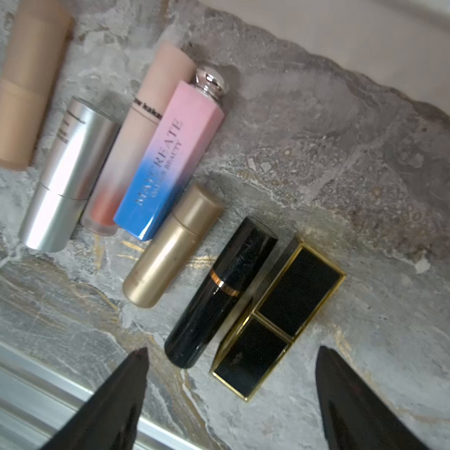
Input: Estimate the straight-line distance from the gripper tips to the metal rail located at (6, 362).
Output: About 17.9 cm.
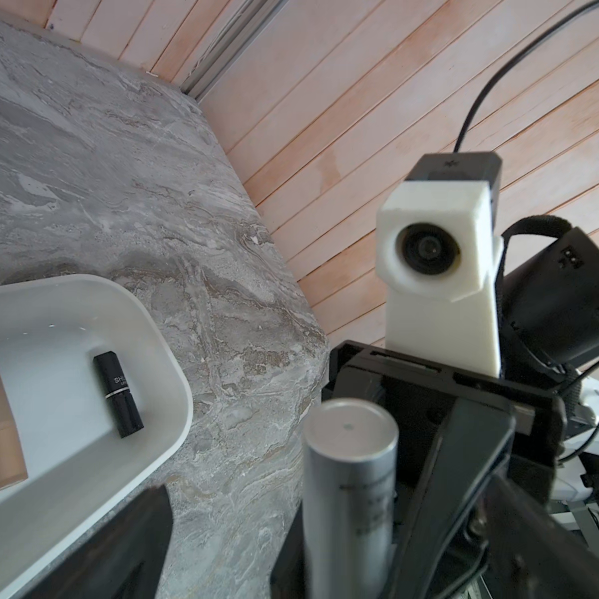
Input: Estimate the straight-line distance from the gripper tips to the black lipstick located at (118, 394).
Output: About 28.9 cm.
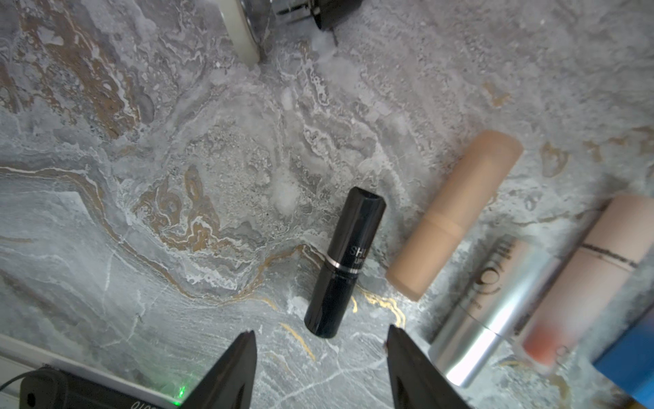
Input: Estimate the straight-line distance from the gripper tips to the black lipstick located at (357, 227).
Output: About 4.8 cm.
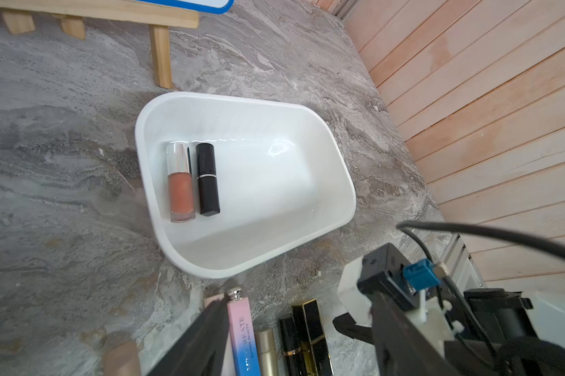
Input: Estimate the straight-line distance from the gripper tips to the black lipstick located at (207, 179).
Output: About 18.0 cm.
